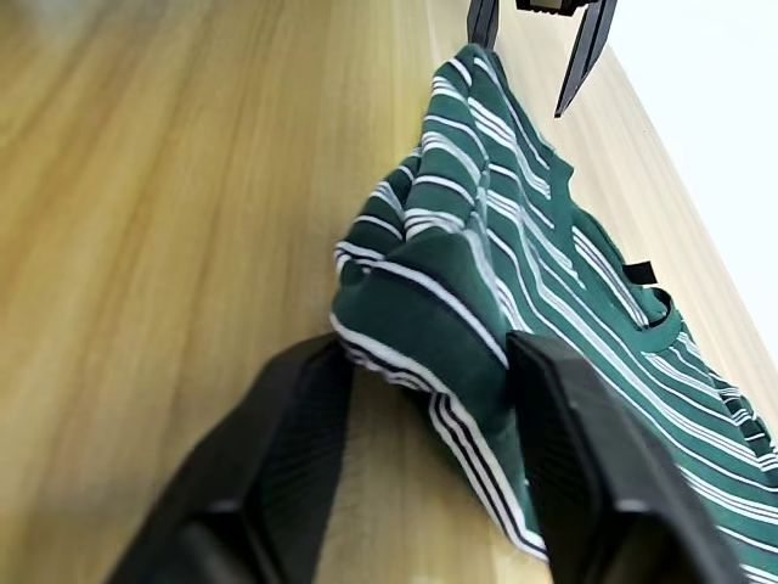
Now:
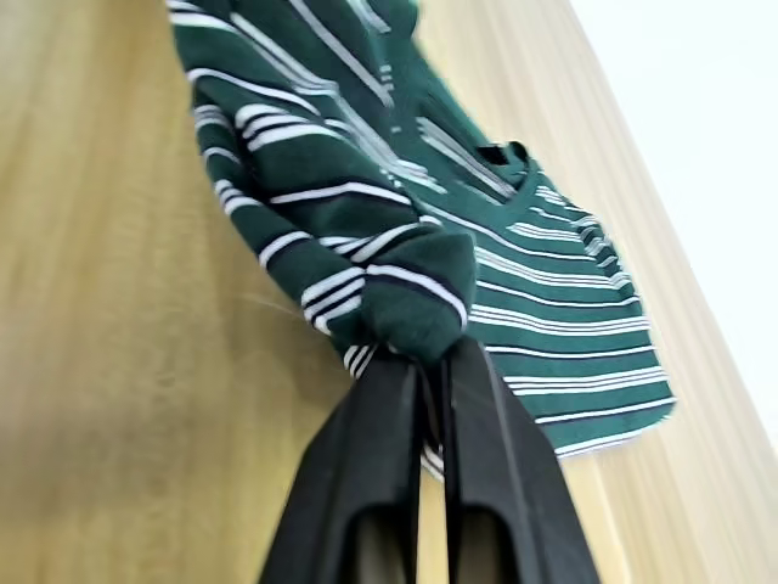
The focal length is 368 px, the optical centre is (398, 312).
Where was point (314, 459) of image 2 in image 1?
on the gripper
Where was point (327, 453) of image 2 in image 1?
on the gripper
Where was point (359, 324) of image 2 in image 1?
on the gripper
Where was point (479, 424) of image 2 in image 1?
on the gripper
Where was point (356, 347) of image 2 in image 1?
on the gripper
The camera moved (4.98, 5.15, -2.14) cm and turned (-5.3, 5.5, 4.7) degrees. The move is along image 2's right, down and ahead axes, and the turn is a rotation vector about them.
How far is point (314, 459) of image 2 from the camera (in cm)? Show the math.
Match in image 1: it moves with the camera, so can't triangulate
Depth ~ 6.1 cm
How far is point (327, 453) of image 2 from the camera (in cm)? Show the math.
Match in image 1: it moves with the camera, so can't triangulate
Depth ~ 6.2 cm
